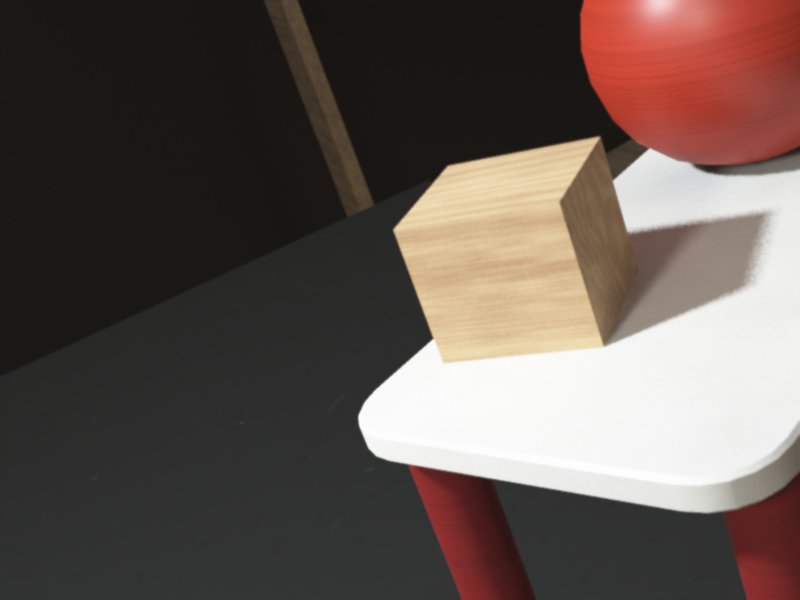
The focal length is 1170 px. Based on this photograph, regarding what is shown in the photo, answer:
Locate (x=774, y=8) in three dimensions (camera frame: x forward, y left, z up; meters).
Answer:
(0.280, -0.090, 0.070)

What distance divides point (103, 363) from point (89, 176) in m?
1.928

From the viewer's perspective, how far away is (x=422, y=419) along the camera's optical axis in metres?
0.258

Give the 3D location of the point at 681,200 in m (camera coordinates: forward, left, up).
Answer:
(0.318, -0.076, 0.027)

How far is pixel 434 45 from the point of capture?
3284mm

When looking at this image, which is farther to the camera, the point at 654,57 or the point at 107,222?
the point at 107,222

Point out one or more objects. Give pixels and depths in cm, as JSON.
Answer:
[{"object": "block", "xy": [520, 253], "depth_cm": 25.5}]

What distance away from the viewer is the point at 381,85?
3225 millimetres

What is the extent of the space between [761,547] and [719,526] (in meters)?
0.361

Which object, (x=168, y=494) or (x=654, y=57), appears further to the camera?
(x=168, y=494)

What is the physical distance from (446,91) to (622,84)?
3074 millimetres

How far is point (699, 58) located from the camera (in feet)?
0.940

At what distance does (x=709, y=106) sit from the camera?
29.3 centimetres

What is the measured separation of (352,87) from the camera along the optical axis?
318.2 cm

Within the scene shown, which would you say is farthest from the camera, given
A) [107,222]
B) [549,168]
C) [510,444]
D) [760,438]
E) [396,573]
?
[107,222]

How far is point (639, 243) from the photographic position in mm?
302

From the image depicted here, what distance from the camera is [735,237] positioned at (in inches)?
11.26

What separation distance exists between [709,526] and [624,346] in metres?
0.341
